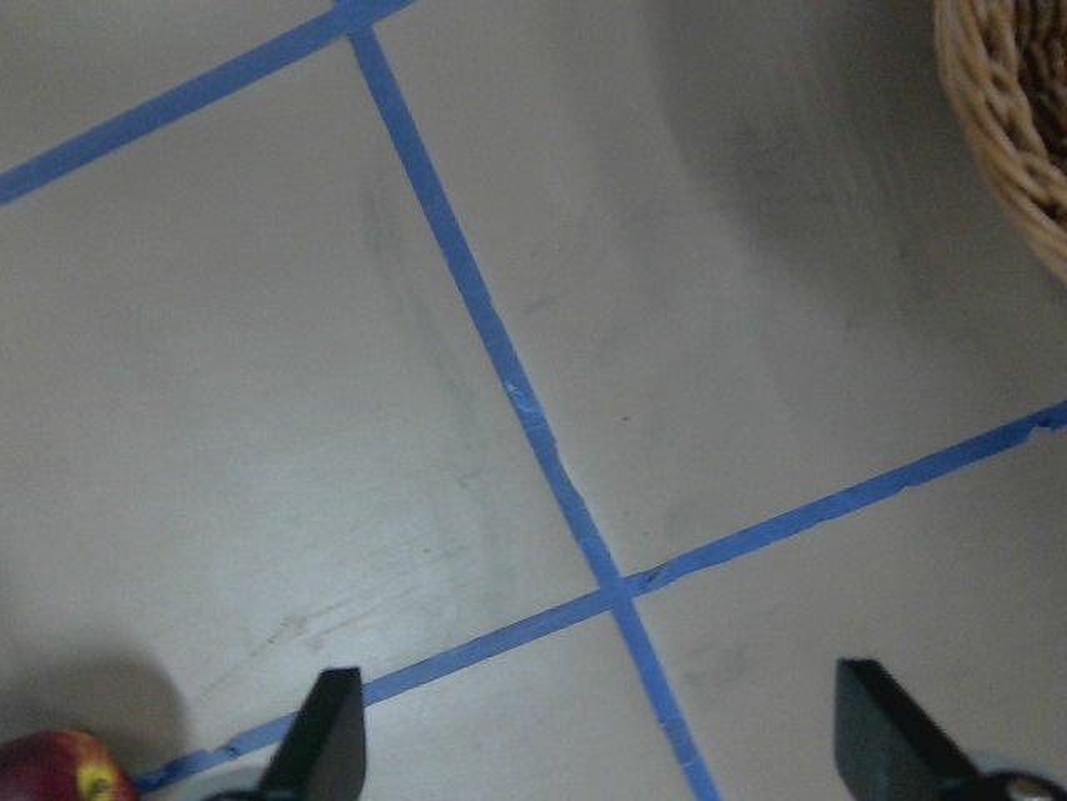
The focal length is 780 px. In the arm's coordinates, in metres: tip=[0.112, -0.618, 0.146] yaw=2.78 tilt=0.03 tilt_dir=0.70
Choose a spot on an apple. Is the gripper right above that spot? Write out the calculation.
Apple: pixel (45, 766)
Where the gripper would land: (574, 495)
Gap right in the picture ≈ -0.207 m
Gap up in the picture ≈ -0.098 m
Picture right, in the arm's axes = (cos(yaw), sin(yaw)) = (cos(2.78), sin(2.78)) = (-0.935, 0.354)
Picture up, in the arm's axes = (-sin(yaw), cos(yaw)) = (-0.354, -0.935)
Move = gap right * picture right + gap up * picture up = -0.207 * (-0.935, 0.354) + (-0.098) * (-0.354, -0.935) = (0.228, 0.018) m
New position = tip + move = (0.112, -0.618) + (0.228, 0.018) = (0.340, -0.600) m
Length of the move = sqrt(0.228^2 + 0.018^2) = 0.229 m
Lined up (within 0.02 m)? 0.229 >= 0.02, so no
